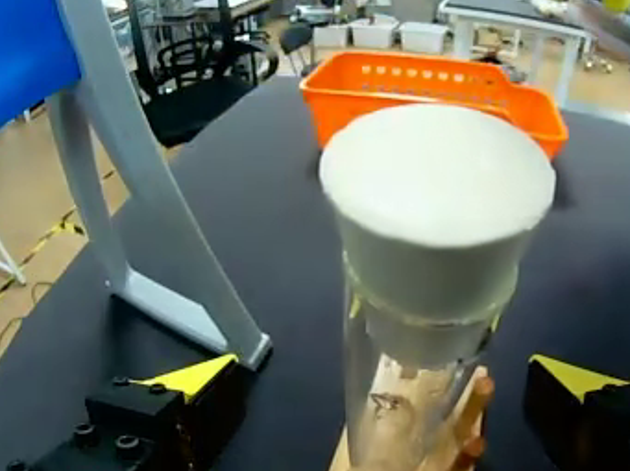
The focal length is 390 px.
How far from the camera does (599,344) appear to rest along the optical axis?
0.231m

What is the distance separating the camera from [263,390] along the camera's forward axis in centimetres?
24.7

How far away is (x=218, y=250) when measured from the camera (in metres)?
0.350

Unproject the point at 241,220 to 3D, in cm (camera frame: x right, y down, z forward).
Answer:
(-7.2, -1.4, 37.7)

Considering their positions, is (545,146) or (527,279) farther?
(545,146)

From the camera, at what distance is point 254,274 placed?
1.064 ft

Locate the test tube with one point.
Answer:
(399,431)

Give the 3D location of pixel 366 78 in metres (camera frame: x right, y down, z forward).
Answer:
(0.066, -0.213, 0.500)

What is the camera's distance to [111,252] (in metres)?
0.285

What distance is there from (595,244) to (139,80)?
157.6cm

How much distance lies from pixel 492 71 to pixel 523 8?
4.838ft

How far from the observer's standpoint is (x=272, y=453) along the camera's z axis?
8.41 inches

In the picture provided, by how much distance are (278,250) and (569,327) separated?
0.250 metres

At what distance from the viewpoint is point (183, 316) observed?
0.906 ft

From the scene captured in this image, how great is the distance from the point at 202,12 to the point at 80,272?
1.667m

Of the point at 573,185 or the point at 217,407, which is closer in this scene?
the point at 217,407

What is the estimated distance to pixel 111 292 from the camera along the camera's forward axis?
0.316 m

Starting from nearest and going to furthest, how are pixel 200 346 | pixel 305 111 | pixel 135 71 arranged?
pixel 200 346, pixel 305 111, pixel 135 71
